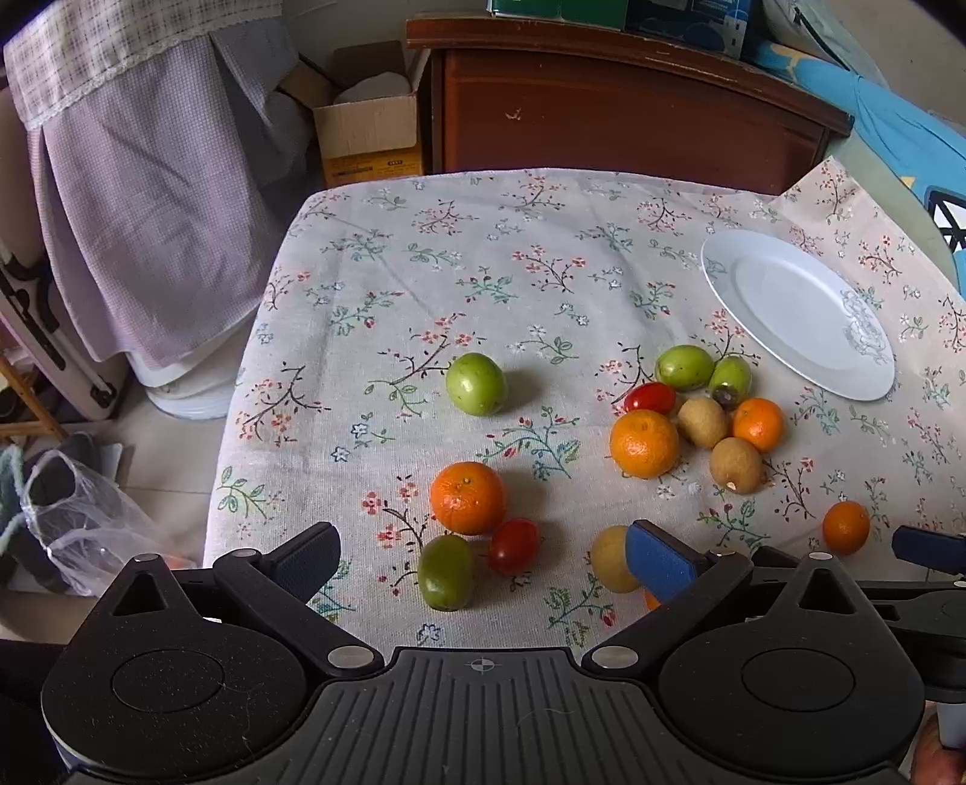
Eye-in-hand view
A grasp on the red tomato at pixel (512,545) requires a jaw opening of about 20 mm.
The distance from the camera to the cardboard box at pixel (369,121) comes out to 437 mm.
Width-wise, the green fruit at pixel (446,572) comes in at 22 mm.
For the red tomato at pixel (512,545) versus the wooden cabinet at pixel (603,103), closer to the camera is the red tomato.
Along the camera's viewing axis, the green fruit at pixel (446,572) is 164 mm out.
